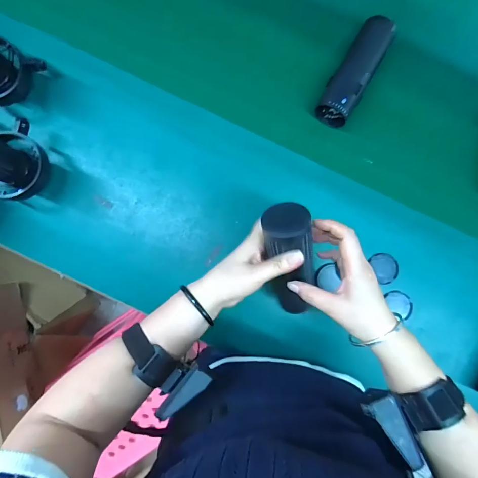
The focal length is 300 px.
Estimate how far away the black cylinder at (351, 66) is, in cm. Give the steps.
Edges: (385, 16), (327, 125)
Physical span ≈ 19.9 cm
Span in pixels = sqrt((385 - 327)^2 + (125 - 16)^2) = 123 px
Distance = focal length * physical span / span in pixels = 300 * 19.9 / 123 = 48.5 cm
